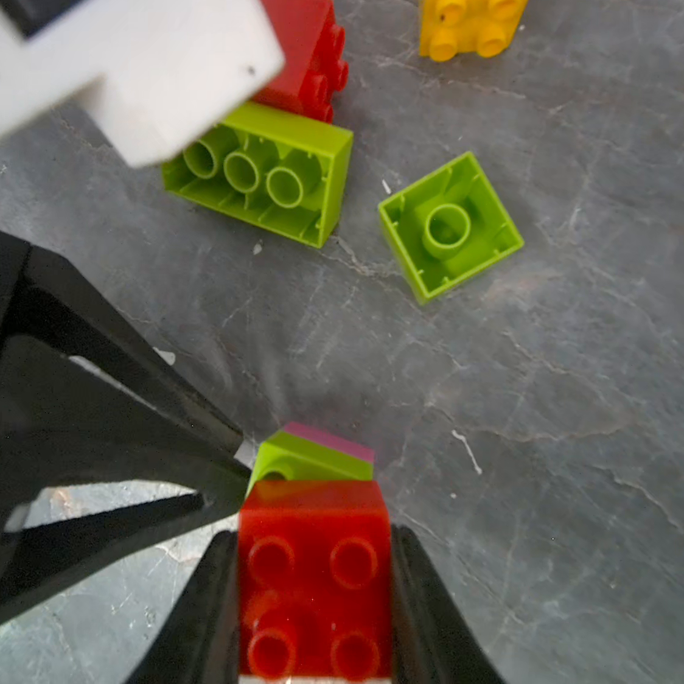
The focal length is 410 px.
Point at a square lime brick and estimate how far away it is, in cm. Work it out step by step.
Position in the image: (451, 231)
Opposite edges: (419, 181), (473, 275)
Size in the image = √((473 − 419)² + (275 − 181)²) = 108 px
Actual size ≈ 3.3 cm
Depth = focal length × actual size / size in the image = 410 × 3.3 / 108 = 12.5 cm
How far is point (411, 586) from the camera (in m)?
0.074
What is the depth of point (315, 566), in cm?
8.2
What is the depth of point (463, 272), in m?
0.130
